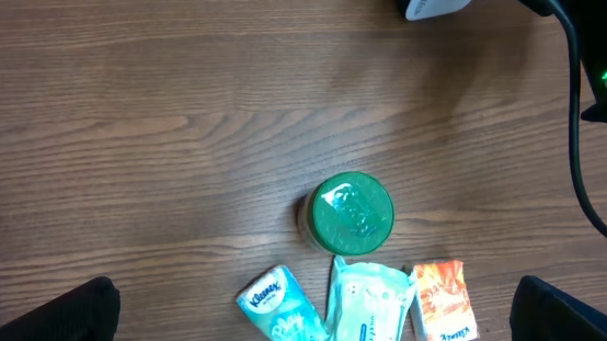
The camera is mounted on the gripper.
Query: Estimate the distance from the camera to the spot at x=588, y=234.
Result: 15.5 inches
Query: From the camera's viewpoint, is the spot at x=60, y=292 closer in than the spot at x=388, y=19? (Y/N)
Result: Y
Query: What's the range from the camera to the spot at x=476, y=111?
Result: 15.9 inches
Query: Looking at this photo, what's the depth of the spot at x=522, y=167?
Result: 15.7 inches
Query: Depth check: is the spot at x=138, y=318 in front of the spot at x=252, y=59 from the camera's point of view? (Y/N)
Result: Y
